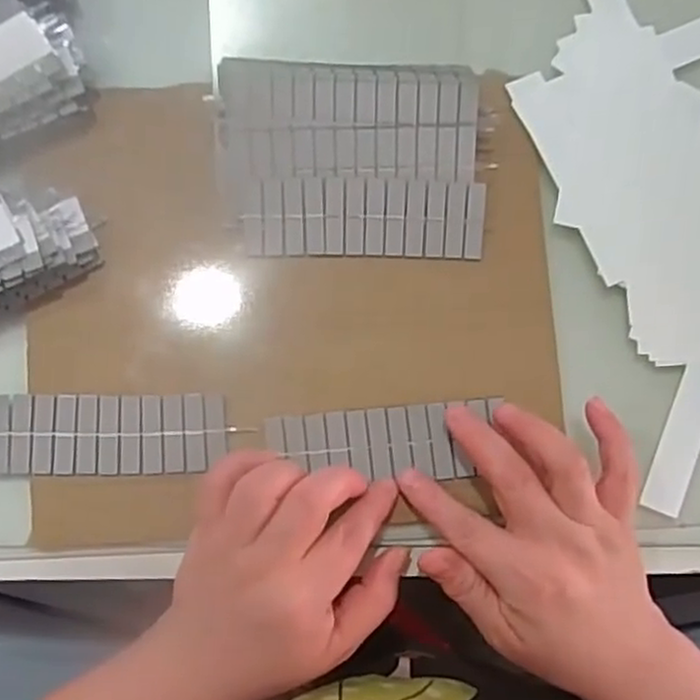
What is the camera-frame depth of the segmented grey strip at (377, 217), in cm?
38.3
